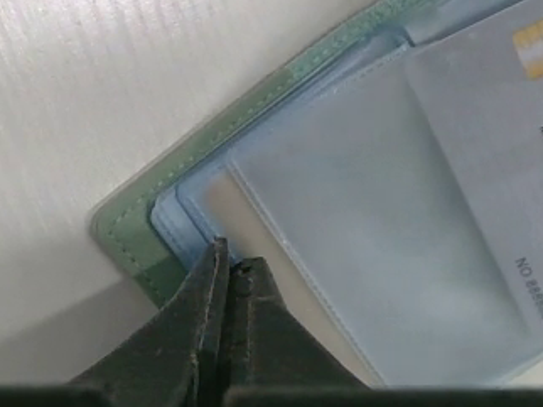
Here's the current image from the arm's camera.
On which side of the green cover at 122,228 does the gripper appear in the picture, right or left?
Right

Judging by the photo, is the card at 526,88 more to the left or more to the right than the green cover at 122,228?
Right

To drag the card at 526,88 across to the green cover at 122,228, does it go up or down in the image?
Down

